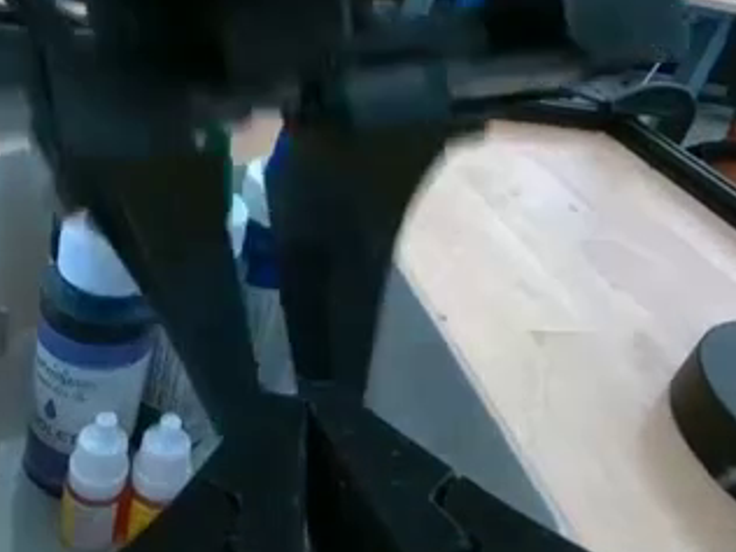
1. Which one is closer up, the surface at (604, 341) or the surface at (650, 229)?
The surface at (604, 341)
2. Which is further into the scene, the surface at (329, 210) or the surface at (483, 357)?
The surface at (483, 357)
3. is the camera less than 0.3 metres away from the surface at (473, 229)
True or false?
False
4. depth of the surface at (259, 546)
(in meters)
0.061 metres
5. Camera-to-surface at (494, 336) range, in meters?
0.395 metres
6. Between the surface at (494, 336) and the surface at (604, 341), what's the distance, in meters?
0.065 metres
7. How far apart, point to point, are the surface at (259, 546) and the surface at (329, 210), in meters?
0.091 metres
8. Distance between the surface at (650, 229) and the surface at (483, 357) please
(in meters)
0.250 metres
